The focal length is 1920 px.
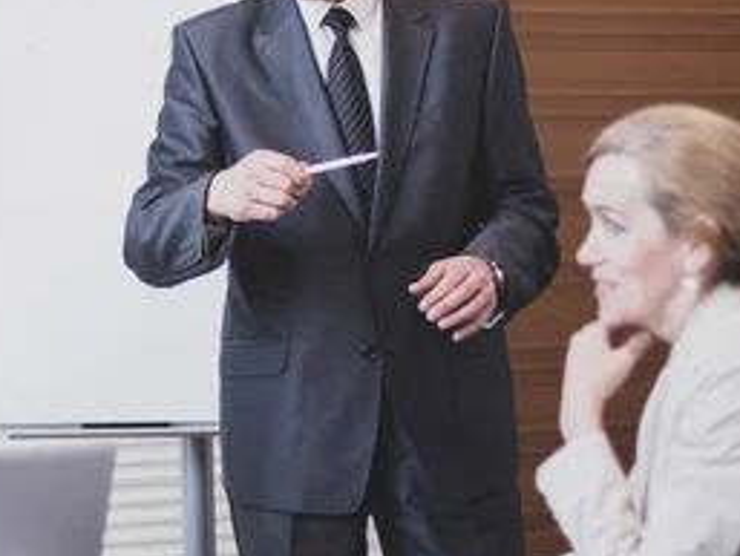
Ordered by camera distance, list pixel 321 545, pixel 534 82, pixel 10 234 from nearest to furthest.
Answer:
1. pixel 321 545
2. pixel 10 234
3. pixel 534 82

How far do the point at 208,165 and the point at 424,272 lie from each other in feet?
1.24

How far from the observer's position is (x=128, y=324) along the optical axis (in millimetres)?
3731

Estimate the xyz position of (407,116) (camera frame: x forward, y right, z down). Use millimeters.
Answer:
(2942, 57, -248)

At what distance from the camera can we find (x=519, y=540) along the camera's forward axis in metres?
2.93

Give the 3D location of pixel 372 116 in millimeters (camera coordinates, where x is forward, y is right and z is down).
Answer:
(2972, 4, -250)

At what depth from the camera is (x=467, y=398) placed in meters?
2.88

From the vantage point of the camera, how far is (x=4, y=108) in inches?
146

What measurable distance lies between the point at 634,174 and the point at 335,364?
816 millimetres

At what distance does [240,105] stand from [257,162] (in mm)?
342

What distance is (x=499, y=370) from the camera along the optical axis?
293 centimetres

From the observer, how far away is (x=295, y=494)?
2808 millimetres

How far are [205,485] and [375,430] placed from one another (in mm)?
1014

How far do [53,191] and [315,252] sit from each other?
1.02 m

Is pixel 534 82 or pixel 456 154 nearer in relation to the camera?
pixel 456 154

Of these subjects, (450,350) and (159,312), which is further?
(159,312)

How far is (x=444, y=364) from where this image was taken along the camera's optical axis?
287 centimetres

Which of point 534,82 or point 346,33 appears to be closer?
point 346,33

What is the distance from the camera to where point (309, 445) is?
9.22 ft

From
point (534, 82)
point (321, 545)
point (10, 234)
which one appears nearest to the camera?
point (321, 545)

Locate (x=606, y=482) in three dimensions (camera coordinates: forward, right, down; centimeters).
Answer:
(201, 25, 21)

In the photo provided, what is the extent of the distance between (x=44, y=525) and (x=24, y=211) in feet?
5.91

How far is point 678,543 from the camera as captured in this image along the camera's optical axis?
188 centimetres
